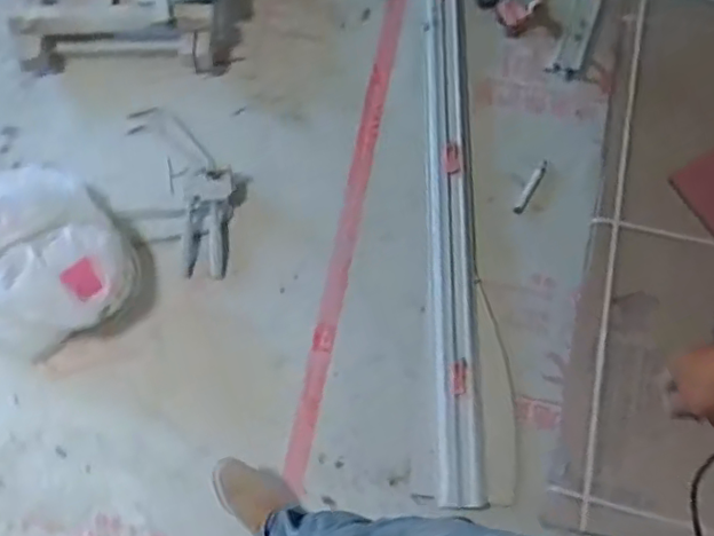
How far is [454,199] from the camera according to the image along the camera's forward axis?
1.415 meters

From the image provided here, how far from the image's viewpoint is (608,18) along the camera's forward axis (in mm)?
1613

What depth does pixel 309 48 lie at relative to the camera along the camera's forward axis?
1.595 meters

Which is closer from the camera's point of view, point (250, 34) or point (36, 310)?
point (36, 310)

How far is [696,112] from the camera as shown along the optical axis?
4.095 feet

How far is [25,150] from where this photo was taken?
5.042ft

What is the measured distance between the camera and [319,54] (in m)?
1.592

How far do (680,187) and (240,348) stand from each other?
3.052ft

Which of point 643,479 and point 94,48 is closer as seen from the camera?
point 643,479

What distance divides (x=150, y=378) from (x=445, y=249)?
65.2 centimetres

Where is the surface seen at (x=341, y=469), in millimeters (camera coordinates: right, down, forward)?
(-29, 382, 1241)

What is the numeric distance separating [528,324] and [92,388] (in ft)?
2.883

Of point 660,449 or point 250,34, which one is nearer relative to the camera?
point 660,449

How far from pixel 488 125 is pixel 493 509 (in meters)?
0.839

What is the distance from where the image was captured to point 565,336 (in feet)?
4.285

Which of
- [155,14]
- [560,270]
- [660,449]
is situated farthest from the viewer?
[155,14]

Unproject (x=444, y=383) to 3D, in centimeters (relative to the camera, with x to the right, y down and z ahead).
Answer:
(16.8, 22.5, 128.7)

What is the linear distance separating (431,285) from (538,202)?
27.8cm

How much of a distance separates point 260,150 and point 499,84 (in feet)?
1.791

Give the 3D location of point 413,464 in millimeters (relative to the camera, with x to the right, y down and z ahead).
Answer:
(108, 376, 1254)

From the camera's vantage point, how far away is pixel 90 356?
4.452 ft

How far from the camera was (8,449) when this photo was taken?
1.280m

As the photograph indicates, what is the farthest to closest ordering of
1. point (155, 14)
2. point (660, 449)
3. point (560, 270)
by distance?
point (155, 14) > point (560, 270) > point (660, 449)
